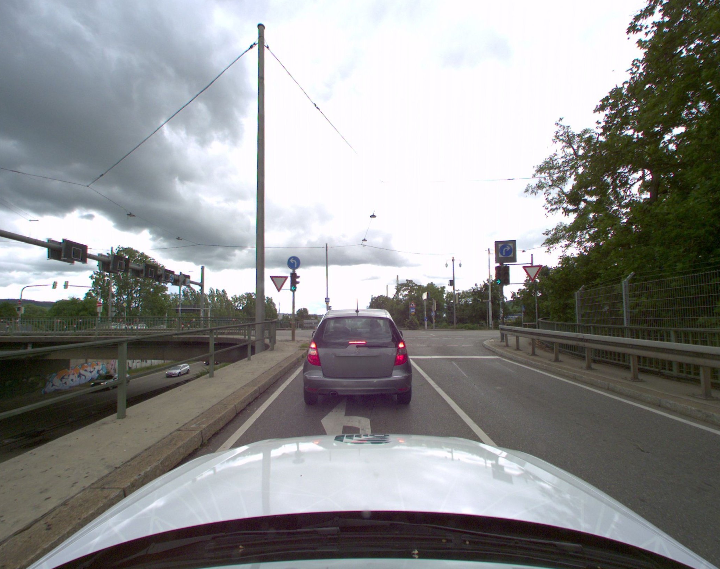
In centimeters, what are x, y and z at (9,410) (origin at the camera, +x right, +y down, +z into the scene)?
(-3110, 1105, 2897)

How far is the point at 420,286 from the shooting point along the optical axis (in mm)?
60999

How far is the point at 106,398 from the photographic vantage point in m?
32.7

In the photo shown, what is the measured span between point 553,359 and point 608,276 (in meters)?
6.15

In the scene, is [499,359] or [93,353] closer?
[499,359]

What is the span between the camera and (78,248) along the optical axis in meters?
22.4

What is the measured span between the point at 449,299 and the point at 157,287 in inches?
2533

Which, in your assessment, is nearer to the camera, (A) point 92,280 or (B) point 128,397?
(B) point 128,397

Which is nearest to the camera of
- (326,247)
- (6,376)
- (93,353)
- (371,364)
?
(371,364)

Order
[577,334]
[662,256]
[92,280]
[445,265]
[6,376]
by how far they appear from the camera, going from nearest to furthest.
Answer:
[577,334]
[662,256]
[445,265]
[6,376]
[92,280]

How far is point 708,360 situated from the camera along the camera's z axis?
5041 mm

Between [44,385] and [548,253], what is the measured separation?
49289 millimetres

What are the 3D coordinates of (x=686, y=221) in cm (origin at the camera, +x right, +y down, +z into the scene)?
(870, -163, 914)

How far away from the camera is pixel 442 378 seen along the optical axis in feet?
24.1

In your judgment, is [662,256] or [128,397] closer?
[662,256]

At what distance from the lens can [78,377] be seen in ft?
133

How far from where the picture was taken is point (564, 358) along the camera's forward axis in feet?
31.0

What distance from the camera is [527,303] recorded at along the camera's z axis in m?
45.4

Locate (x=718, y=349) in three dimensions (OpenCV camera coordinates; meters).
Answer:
(5.24, 0.95, 4.91)

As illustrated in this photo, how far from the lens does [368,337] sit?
5.22 metres

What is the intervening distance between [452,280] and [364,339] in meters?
25.1

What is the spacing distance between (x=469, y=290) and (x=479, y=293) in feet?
25.4

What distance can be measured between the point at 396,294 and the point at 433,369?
217ft
